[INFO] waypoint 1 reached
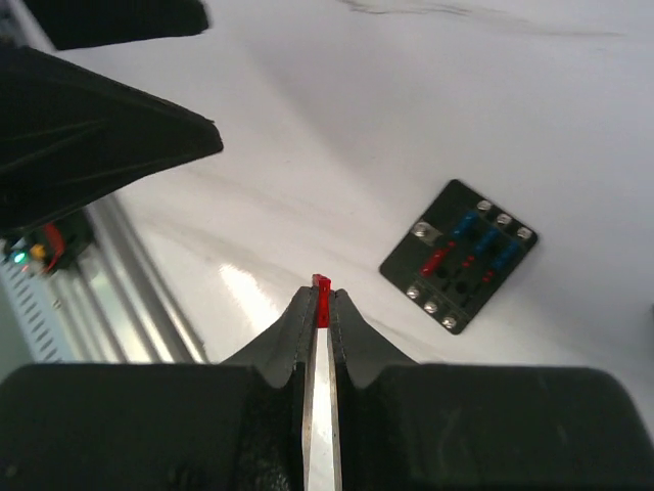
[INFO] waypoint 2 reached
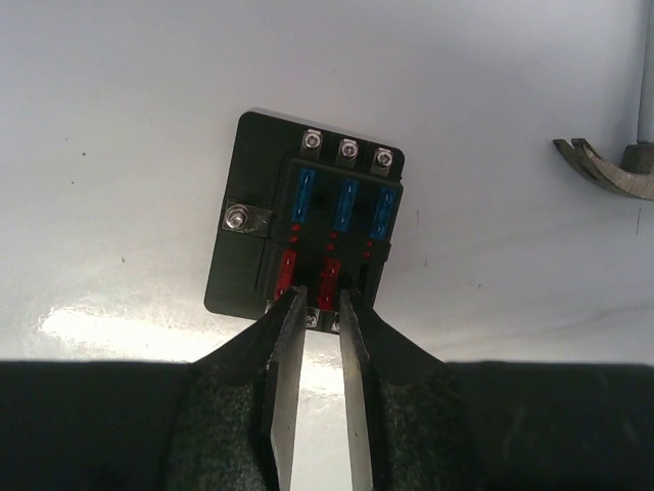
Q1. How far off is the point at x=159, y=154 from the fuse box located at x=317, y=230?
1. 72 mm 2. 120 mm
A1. 1

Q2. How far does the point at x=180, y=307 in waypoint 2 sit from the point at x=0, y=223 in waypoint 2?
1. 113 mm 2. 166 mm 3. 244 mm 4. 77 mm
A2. 4

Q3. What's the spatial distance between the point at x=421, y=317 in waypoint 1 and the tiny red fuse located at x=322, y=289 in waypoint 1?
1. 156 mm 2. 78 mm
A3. 1

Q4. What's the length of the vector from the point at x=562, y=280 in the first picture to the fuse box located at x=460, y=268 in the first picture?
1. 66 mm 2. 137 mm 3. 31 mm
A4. 1

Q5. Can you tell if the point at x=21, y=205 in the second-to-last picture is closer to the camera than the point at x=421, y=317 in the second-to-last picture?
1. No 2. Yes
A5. 2

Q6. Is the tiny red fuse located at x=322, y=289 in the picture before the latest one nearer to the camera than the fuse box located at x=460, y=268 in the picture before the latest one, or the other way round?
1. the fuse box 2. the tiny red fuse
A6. 2

